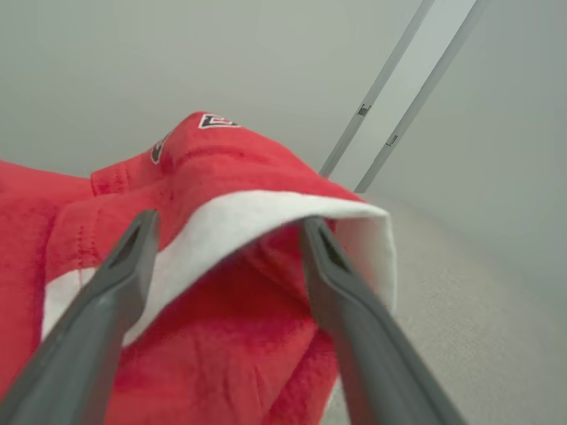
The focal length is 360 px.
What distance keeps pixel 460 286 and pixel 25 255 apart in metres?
0.548

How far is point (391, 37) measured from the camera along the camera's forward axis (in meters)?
0.829

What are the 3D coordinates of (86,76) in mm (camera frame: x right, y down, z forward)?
(-310, -216, 521)

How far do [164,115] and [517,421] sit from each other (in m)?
0.666

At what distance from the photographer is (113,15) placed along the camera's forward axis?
493 millimetres

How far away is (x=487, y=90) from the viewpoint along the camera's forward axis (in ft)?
2.457

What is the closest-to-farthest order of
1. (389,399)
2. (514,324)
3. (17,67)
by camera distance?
(389,399), (17,67), (514,324)

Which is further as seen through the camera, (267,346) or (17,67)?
(17,67)

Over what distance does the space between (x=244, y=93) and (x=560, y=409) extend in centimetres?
71.1

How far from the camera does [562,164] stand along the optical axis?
2.260 ft

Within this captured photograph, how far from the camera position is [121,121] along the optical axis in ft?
2.015

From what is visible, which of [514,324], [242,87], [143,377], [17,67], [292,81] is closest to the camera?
[143,377]

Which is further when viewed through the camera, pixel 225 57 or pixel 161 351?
pixel 225 57

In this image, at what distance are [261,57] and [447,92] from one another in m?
0.398

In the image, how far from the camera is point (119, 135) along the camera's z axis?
63.0 centimetres

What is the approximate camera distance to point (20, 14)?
409 millimetres

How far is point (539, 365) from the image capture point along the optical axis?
45.7 centimetres

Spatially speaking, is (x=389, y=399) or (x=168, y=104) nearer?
(x=389, y=399)

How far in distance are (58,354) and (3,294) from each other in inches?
2.39

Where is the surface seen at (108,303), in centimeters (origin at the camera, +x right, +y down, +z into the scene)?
(-3.6, 1.9, 7.0)

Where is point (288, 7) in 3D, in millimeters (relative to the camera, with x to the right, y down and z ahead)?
(10, -414, 715)

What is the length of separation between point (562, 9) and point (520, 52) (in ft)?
0.289

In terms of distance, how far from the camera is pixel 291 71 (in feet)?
2.775
